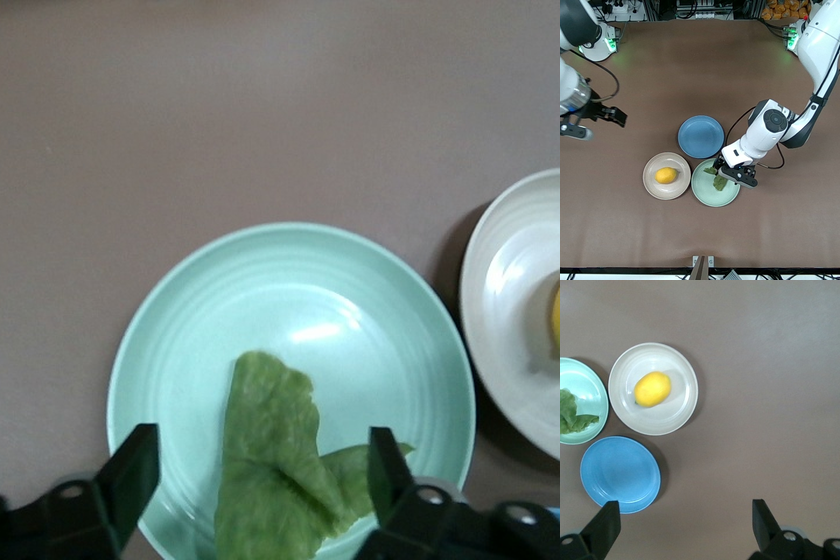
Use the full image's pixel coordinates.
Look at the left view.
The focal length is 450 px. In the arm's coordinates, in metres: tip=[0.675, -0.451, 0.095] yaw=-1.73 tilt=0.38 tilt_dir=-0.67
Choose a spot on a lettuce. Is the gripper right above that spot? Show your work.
Lettuce: pixel (265, 450)
Going straight down, the gripper lands at: (244, 437)
Error right in the picture: about 0.010 m
Error up in the picture: about -0.006 m
Picture right, in the arm's axes = (cos(yaw), sin(yaw)) = (cos(-1.73), sin(-1.73)) = (-0.159, -0.987)
Picture up, in the arm's axes = (-sin(yaw), cos(yaw)) = (0.987, -0.159)
Move = error right * picture right + error up * picture up = 0.010 * (-0.159, -0.987) + (-0.006) * (0.987, -0.159) = (-0.008, -0.009) m
Goal = tip + move = (0.675, -0.451) + (-0.008, -0.009) = (0.667, -0.460) m
Distance to move = sqrt((-0.008)^2 + (-0.009)^2) = 0.012 m
Lined up (within 0.02 m)? 0.012 < 0.02, so yes
